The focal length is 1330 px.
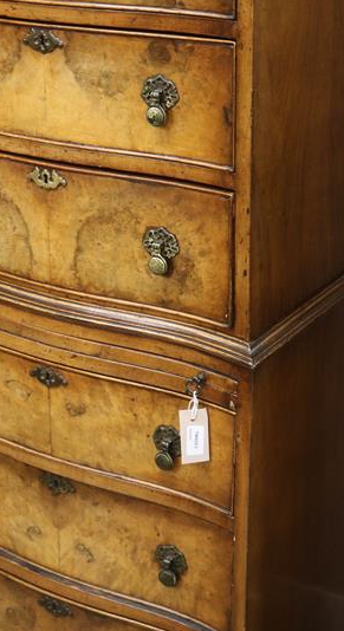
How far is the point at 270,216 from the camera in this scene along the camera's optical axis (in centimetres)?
192

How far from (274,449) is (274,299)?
24 cm

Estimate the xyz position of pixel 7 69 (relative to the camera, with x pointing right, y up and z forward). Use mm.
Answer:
(-254, 381, 2038)

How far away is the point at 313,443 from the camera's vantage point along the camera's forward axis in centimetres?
219

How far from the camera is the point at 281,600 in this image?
2.19 metres

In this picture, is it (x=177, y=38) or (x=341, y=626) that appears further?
(x=341, y=626)

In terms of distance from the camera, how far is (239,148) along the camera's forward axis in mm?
1839

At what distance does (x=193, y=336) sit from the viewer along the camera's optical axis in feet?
6.46

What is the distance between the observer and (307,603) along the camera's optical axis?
7.57ft

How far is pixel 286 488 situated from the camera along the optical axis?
212 cm

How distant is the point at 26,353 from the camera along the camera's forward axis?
2151mm

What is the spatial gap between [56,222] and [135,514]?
0.49 m

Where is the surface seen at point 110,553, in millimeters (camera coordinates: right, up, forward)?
(-101, -392, 2190)

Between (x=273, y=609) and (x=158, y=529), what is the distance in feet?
0.76

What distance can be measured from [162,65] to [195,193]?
0.62 feet

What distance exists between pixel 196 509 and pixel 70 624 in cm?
39

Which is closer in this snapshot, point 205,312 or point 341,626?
point 205,312

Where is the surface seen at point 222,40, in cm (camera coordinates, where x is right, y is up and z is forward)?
(7, 38, 181)

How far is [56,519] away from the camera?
2230 millimetres

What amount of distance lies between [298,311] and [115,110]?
422 mm

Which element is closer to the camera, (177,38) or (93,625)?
(177,38)
